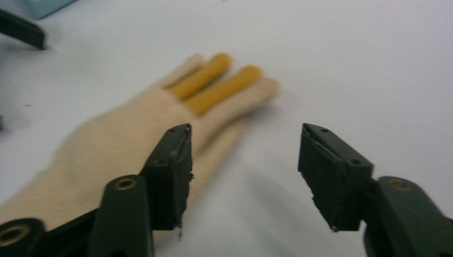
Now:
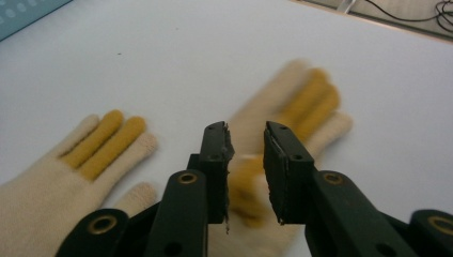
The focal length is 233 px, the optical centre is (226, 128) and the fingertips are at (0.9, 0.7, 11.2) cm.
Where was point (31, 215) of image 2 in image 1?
[143, 139]
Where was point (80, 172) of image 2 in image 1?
[187, 105]
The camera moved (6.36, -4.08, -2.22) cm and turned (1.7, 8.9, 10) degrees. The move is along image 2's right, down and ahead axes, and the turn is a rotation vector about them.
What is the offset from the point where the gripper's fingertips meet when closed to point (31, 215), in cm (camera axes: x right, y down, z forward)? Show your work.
Same point in image 1: (143, 139)
Lens distortion: small
Without the rotation = (143, 139) rotated by (-1.7, -8.9, -10) degrees = (103, 166)
Parallax in x = 103 - 31 = 72 px
Pixels from centre = 103 - 226 = -123 px
Depth = (focal length * move right - pixels from centre * move ahead) / parallax = (233 * 6.36 - (-123) * (-2.22)) / 72 = (1481.88 - 273.06) / 72 = 1208.82 / 72 = 16.8 cm
Right of the camera: about -14.2 cm
Down from the camera: about 6.4 cm
Offset = (right, down, depth) - fingertips = (-14.2, 6.4, 16.8) - (0.9, 0.7, 11.2) = (-15.1, 5.7, 5.6) cm
Would closing now pinch that exact spot? no
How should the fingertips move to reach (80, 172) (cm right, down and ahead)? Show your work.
Same point in image 1: (187, 105)
Lens distortion: small
Without the rotation = (187, 105) rotated by (-1.7, -8.9, -10) degrees = (146, 122)
Parallax in x = 146 - 80 = 66 px
Pixels from centre = 146 - 226 = -80 px
Depth = (focal length * move right - pixels from centre * move ahead) / parallax = (233 * 6.36 - (-80) * (-2.22)) / 66 = (1481.88 - 177.6) / 66 = 1304.28 / 66 = 19.8 cm
Right of the camera = (x - centre x) * depth / focal length = (80 - 226) * 19.8 / 233 = -12.4 cm
Down from the camera = (y - centre y) * depth / focal length = (172 - 128) * 19.8 / 233 = 3.7 cm
Offset = (right, down, depth) - fingertips = (-12.4, 3.7, 19.8) - (0.9, 0.7, 11.2) = (-13.3, 3.0, 8.6) cm
Would closing now pinch that exact spot? no
